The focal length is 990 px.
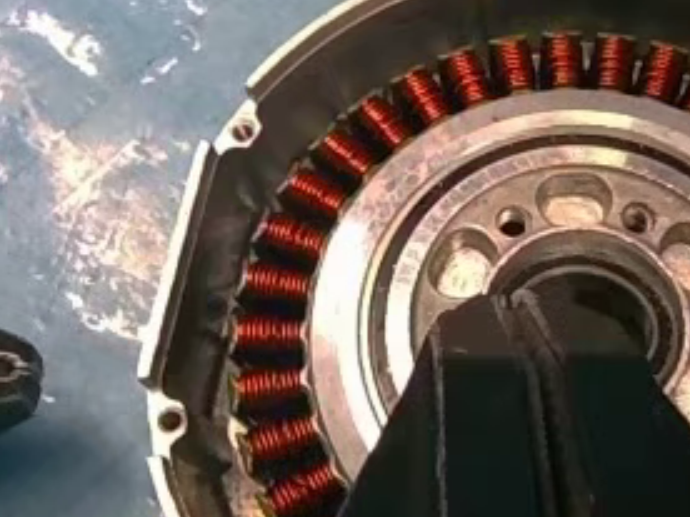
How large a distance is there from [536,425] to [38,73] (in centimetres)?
12.7

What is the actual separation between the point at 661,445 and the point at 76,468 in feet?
0.328

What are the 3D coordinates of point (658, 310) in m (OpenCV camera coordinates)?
(0.036, 0.006, 0.112)

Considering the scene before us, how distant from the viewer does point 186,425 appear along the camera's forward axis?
0.367ft

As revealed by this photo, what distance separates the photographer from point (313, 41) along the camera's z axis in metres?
0.123

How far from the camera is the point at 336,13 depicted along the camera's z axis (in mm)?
122

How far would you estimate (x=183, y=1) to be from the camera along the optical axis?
172 millimetres

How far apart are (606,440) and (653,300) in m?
0.047

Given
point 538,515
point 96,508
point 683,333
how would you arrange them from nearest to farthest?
point 538,515, point 683,333, point 96,508

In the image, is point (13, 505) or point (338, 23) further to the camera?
point (13, 505)

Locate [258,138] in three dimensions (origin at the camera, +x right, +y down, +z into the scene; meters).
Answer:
(-0.011, -0.015, 0.123)

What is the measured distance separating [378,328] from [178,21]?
0.080 metres

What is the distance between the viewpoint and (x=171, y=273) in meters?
0.115

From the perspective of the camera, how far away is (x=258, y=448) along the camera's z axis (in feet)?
0.374

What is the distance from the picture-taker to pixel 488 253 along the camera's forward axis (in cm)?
11.8

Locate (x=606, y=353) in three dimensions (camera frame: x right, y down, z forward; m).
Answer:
(0.021, 0.008, 0.080)

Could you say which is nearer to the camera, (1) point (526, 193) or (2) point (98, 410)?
(1) point (526, 193)

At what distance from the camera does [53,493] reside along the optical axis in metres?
0.146

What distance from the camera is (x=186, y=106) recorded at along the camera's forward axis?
16.5cm

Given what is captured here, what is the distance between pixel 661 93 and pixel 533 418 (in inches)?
2.51

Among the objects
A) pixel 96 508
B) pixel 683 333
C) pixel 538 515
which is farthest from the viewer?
pixel 96 508

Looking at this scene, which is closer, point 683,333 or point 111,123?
point 683,333
